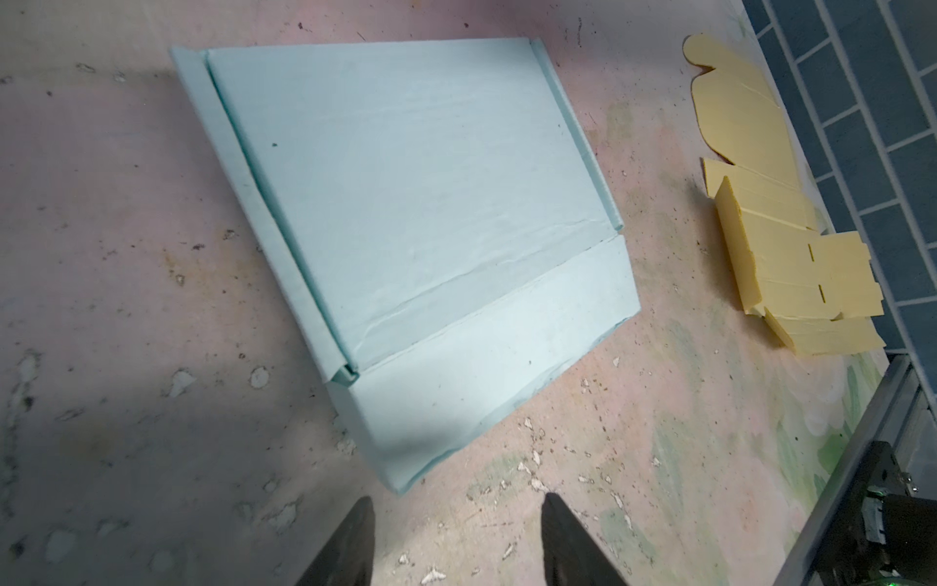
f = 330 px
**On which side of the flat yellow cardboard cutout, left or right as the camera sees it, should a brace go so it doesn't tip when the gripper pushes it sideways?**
Right

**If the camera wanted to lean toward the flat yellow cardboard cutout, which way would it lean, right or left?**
Right

